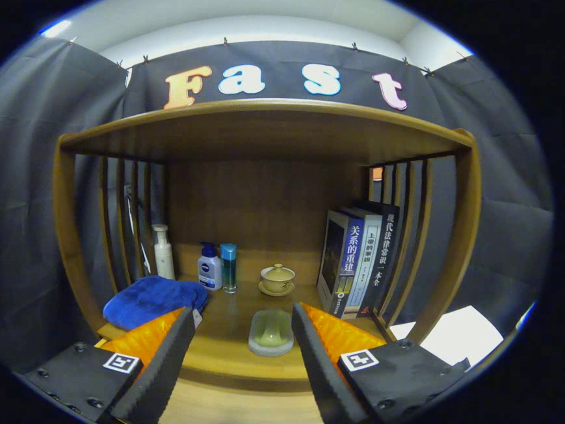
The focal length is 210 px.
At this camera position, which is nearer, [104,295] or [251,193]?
[251,193]

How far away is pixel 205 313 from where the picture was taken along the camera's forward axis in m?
0.38

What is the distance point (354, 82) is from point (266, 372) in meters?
1.25

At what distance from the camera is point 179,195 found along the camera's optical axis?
0.55m

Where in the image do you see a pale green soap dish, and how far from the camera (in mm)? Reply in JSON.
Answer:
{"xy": [271, 331], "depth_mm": 290}

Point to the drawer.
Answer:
(240,411)

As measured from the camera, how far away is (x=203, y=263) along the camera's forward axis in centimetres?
48.7

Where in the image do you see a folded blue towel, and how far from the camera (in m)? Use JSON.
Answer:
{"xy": [152, 300], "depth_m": 0.314}

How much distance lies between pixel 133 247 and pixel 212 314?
25.4 centimetres

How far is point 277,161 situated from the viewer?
1.762 feet

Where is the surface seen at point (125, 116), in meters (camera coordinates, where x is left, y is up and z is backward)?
(0.869, 0.671, -0.868)

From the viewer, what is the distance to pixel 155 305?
301 mm

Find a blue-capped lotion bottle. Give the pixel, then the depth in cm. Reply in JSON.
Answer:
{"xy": [209, 266], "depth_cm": 48.2}

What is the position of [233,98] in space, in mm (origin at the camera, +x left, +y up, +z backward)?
(196, 605, -835)

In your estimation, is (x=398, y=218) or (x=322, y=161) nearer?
(x=398, y=218)

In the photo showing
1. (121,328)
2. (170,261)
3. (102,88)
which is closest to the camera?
(121,328)

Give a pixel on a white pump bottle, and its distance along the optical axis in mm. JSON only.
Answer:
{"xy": [162, 252], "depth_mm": 463}

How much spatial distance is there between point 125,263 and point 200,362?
0.29 meters

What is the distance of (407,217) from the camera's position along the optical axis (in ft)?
1.11

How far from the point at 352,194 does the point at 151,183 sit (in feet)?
1.71

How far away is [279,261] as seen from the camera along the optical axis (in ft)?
1.86

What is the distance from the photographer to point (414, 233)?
13.21 inches

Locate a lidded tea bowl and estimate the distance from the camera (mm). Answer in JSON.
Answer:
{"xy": [277, 279], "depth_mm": 473}
